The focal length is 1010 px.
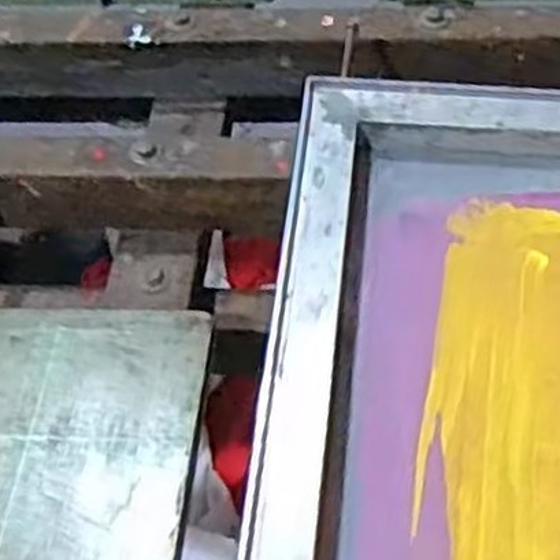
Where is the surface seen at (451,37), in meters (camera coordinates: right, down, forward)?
(0.125, -0.178, 0.724)

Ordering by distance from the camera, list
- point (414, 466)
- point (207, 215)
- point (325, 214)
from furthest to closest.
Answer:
point (207, 215) > point (325, 214) > point (414, 466)

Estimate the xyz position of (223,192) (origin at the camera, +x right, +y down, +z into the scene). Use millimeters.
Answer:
(-38, -60, 681)

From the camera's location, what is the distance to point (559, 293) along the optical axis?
0.568 m

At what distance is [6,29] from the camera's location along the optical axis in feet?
2.489

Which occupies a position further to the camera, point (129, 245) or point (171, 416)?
point (129, 245)

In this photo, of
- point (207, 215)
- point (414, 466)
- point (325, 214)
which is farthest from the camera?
point (207, 215)

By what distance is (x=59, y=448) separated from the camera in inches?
23.37

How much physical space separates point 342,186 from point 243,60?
21.4 cm

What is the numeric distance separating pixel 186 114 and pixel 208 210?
0.400 feet

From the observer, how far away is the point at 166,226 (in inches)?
27.66

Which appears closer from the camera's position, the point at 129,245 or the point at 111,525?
the point at 111,525

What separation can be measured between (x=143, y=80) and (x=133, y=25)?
0.048m

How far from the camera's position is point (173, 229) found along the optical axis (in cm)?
70.1

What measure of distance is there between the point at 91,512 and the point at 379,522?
165mm

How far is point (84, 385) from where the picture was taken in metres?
0.618

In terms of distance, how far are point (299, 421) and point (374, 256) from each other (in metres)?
0.125

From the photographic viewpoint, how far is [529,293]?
569 mm

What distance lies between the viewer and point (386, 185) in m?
0.616

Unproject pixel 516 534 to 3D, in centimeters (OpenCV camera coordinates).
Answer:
(11.6, 12.4, 49.6)

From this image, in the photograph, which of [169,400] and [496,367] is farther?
[169,400]

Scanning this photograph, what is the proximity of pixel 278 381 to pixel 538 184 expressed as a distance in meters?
0.216

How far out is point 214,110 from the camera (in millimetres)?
776
